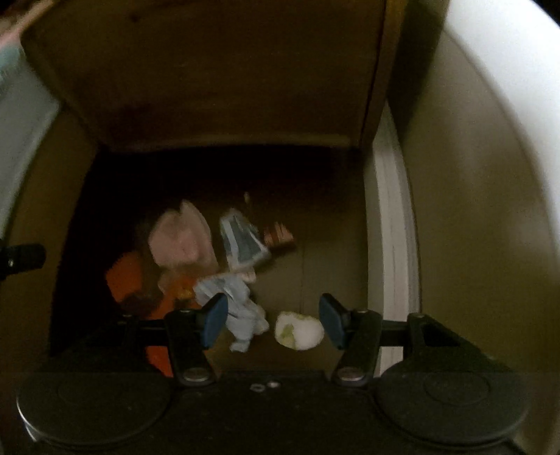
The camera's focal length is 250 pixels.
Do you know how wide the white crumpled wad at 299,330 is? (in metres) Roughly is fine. 0.06 metres
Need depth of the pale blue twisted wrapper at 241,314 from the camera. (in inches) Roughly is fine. 14 inches
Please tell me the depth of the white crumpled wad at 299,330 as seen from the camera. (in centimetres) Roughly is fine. 38 centimetres
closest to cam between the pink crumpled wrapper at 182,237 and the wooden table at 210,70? The wooden table
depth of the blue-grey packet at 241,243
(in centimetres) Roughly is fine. 43 centimetres
